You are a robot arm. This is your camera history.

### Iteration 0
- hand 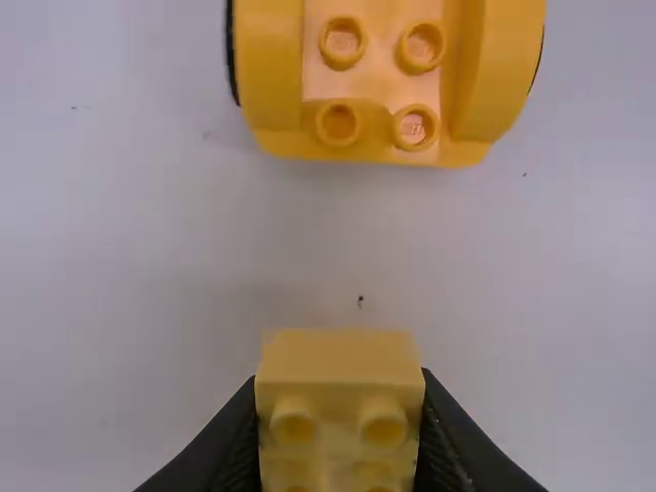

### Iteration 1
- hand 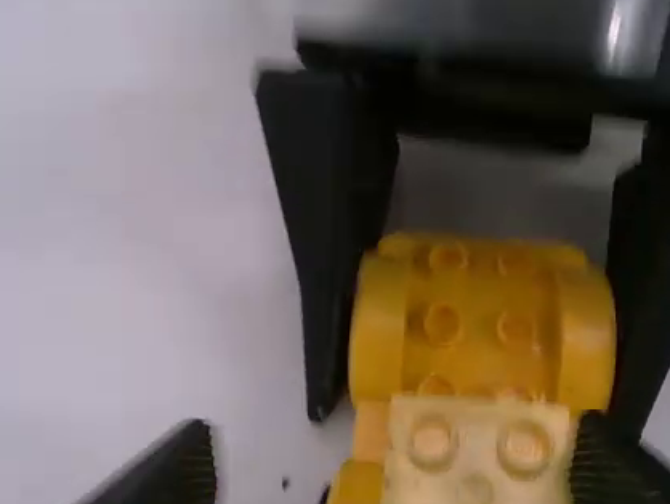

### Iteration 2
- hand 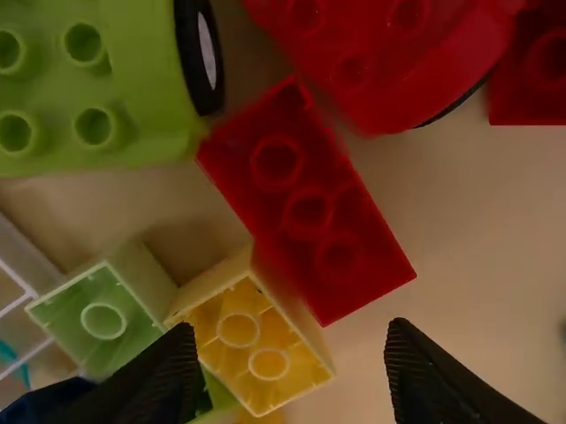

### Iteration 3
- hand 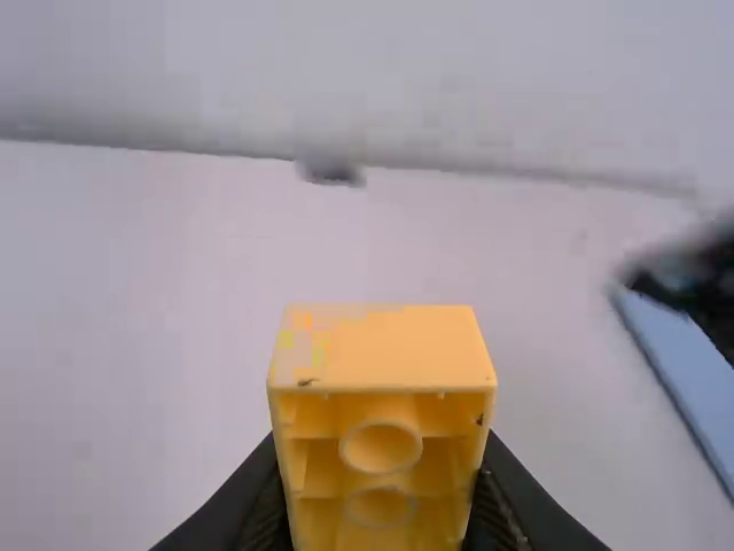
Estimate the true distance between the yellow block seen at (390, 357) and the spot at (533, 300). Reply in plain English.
Looks like 18.9 inches.
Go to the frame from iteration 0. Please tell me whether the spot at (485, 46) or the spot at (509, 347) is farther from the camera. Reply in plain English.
The spot at (509, 347) is farther.
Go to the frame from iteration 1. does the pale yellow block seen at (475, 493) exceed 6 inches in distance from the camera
Nope
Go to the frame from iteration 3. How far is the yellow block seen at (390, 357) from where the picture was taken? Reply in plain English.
Estimated at 2.7 inches.
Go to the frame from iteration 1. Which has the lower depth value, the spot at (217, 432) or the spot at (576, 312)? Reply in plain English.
It looks like the spot at (576, 312) is nearer.
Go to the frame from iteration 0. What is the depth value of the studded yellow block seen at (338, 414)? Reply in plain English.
Somewhere near 3.0 inches.
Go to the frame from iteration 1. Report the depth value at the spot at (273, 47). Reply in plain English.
About 8.2 inches.
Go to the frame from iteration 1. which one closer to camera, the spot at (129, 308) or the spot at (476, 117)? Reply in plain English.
The spot at (476, 117) is nearer.
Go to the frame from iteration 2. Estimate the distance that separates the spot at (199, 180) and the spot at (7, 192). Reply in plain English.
Somewhere around 2.6 inches.
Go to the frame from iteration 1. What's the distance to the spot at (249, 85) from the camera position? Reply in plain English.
Approximately 8.0 inches.
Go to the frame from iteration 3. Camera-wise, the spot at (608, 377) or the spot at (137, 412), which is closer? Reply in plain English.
Going with the spot at (137, 412).
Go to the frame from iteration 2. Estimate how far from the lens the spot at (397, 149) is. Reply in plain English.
Its depth is about 4.4 inches.
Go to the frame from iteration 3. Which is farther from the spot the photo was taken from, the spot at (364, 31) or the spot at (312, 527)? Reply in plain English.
The spot at (364, 31) is deeper.
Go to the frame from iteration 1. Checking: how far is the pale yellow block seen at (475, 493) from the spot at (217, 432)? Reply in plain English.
2.8 inches or so.
